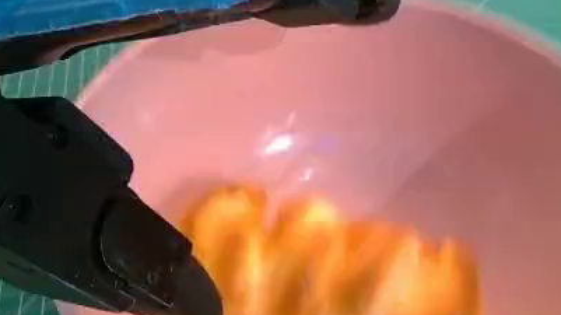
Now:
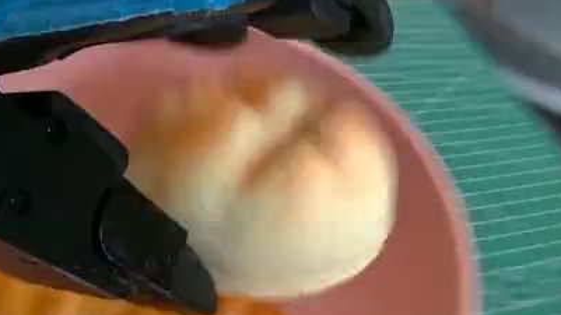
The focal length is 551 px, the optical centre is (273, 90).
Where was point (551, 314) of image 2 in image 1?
out of view
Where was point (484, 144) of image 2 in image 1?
out of view
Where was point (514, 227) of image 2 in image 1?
out of view
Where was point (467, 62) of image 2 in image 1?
out of view
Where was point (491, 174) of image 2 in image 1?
out of view
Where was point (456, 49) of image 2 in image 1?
out of view
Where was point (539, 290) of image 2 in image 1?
out of view
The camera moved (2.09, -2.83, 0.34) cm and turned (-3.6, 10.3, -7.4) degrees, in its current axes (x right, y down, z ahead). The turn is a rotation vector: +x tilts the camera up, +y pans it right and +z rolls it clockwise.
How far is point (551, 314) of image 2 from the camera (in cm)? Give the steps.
In image 1: out of view, so can't triangulate
Depth by eye ≈ 28.5 cm
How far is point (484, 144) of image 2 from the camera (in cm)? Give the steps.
In image 1: out of view, so can't triangulate
Depth by eye ≈ 37.4 cm
